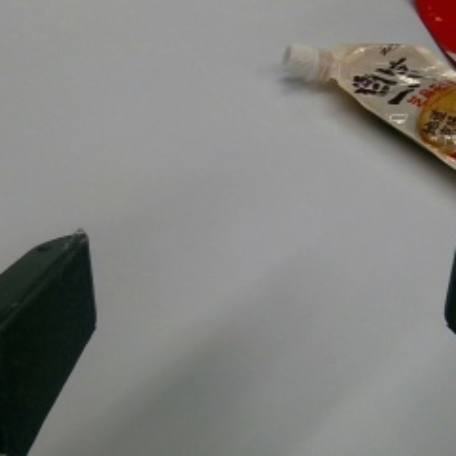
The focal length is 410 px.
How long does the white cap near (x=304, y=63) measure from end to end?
2.6 cm.
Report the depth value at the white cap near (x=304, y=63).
24.0 cm.
